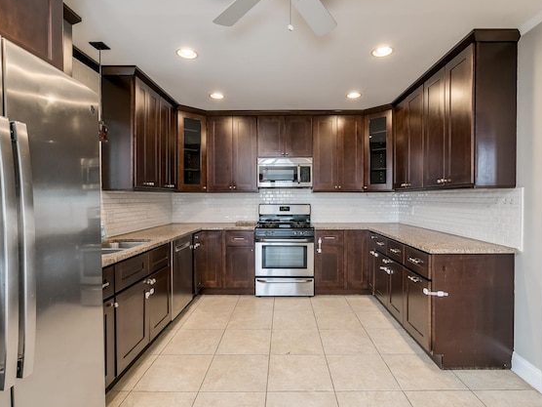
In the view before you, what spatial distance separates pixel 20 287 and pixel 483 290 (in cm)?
272

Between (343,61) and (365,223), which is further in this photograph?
(365,223)

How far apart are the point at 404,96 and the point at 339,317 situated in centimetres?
261

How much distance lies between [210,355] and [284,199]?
7.96 feet

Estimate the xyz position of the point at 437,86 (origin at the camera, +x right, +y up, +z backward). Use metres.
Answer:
(1.51, 1.06, -2.63)

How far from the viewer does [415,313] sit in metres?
2.51

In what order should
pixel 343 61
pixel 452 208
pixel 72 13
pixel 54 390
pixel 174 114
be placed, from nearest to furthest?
1. pixel 54 390
2. pixel 72 13
3. pixel 343 61
4. pixel 452 208
5. pixel 174 114

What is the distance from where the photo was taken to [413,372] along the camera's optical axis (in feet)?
7.20

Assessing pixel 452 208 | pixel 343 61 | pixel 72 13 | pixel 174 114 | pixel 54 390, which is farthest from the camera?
pixel 174 114

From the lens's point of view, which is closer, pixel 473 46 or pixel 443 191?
pixel 473 46

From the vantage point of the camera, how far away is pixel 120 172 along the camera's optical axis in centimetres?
279

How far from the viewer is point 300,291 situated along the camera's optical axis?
3.86 metres

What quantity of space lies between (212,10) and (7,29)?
1.09m

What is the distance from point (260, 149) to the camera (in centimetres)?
411

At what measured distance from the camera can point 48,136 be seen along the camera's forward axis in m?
1.14

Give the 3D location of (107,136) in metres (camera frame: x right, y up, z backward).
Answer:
(-1.34, 0.56, -2.50)

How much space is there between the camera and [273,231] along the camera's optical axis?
3881 mm

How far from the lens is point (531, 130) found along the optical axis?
201 centimetres

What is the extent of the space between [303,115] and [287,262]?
6.55 ft

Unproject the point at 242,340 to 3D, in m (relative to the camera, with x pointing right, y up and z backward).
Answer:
(-0.26, -1.25, -2.75)

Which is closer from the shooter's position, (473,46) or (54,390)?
(54,390)

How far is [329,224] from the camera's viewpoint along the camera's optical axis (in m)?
4.11

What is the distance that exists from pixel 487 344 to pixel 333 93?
8.99 feet
